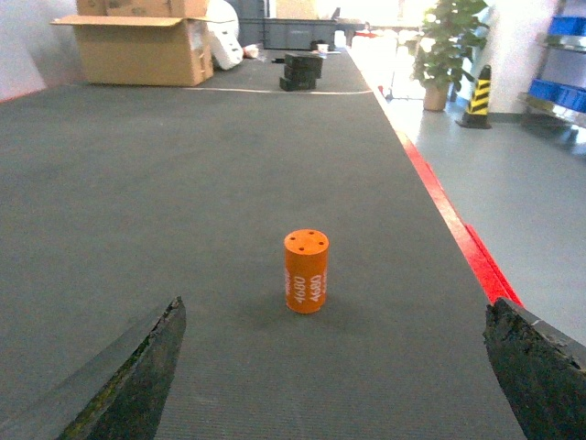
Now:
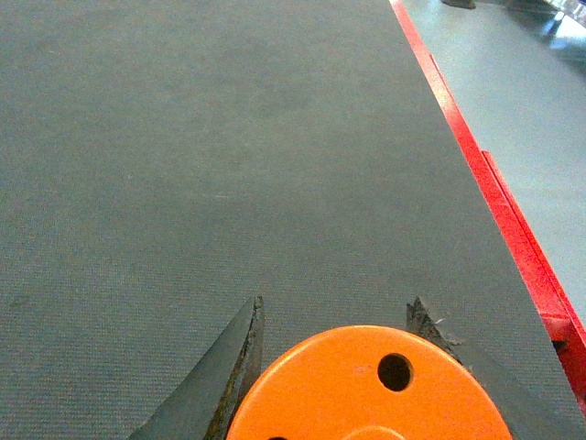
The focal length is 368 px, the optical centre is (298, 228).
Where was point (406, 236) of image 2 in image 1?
[398, 280]
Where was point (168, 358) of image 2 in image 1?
[226, 351]
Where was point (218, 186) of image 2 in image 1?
[261, 253]
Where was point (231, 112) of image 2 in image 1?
[271, 209]
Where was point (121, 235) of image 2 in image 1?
[196, 282]
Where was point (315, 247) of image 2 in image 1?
[328, 287]
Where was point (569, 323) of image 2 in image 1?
hidden
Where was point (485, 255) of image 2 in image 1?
[460, 291]
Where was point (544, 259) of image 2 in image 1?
[510, 294]
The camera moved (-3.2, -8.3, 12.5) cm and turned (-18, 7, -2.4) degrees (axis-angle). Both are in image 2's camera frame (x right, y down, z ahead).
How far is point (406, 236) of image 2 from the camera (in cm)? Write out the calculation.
In image 1: (398, 280)
Lens distortion: small
Without the rotation = (398, 280) rotated by (18, -7, 2.4) degrees = (351, 167)
Disparity in y = 167 - 236 = -69 px
Pixels from centre = 167 - 228 = -61 px
Depth = (focal length × move down - pixels from centre × move ahead) / disparity = (368 × (-8.3) - (-61) × 12.5) / (-69) = (-3054.4 - (-762.5)) / (-69) = -2291.9 / (-69) = 33.2 cm
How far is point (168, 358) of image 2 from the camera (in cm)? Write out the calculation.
In image 1: (226, 351)
Lens distortion: small
Without the rotation = (226, 351) rotated by (18, -7, 2.4) degrees = (180, 229)
Disparity in y = 229 - 358 = -129 px
Pixels from centre = 229 - 228 = 1 px
Depth = (focal length × move down - pixels from centre × move ahead) / disparity = (368 × (-8.3) - 1 × 12.5) / (-129) = (-3054.4 - 12.5) / (-129) = -3066.9 / (-129) = 23.8 cm
